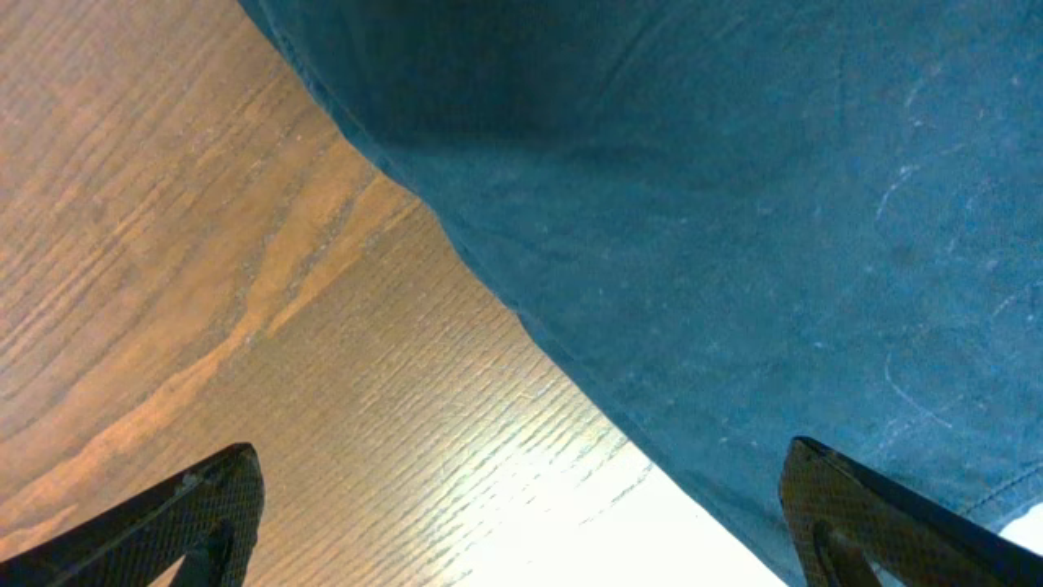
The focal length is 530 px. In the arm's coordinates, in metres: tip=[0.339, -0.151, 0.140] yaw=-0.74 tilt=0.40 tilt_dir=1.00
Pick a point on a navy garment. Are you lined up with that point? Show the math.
Navy garment: pixel (726, 180)
Going straight down, the gripper lands at: (540, 354)
Gap right in the image ≈ 0.078 m
Gap up in the image ≈ 0.078 m
Image right, in the arm's axes = (cos(yaw), sin(yaw)) = (cos(-0.74), sin(-0.74)) = (0.738, -0.674)
Image up, in the arm's axes = (-sin(yaw), cos(yaw)) = (0.674, 0.738)
Move = gap right · image right + gap up · image up = 0.078 · (0.738, -0.674) + 0.078 · (0.674, 0.738) = (0.110, 0.005) m
Target = tip + move = (0.339, -0.151) + (0.110, 0.005) = (0.449, -0.146) m
Distance to move = √(0.110² + 0.005²) = 0.110 m
Lined up (within 0.02 m)? 0.110 ≥ 0.02, so no
